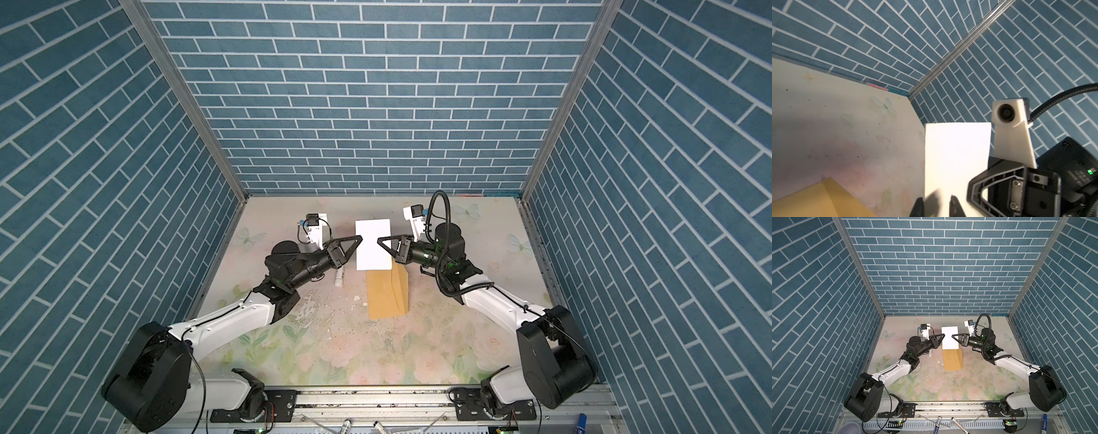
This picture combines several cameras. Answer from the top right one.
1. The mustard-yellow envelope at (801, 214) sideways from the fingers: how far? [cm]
20.6 cm left
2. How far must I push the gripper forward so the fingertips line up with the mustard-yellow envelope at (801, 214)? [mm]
94 mm
